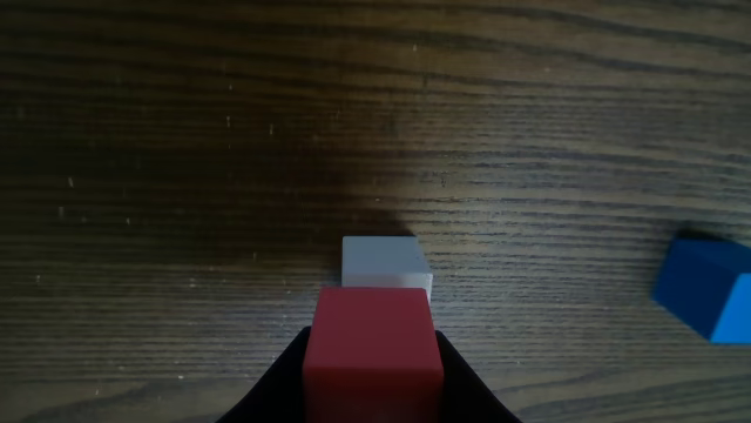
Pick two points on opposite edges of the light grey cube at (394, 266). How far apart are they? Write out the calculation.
Actual size ≈ 2.5 cm
Opposite edges: (341, 263), (429, 268)
Size in the image = √((429 - 341)² + (268 - 263)²) = 88 px
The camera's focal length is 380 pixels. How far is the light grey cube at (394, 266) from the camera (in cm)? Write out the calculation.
Distance = focal length × actual size / size in the image = 380 × 2.5 / 88 = 10.8 cm
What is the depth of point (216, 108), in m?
0.11
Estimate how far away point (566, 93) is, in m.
0.12
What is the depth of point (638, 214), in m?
0.14
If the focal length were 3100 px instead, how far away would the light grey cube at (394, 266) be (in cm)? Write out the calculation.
Distance = focal length × actual size / size in the image = 3100 × 2.5 / 88 = 88.1 cm
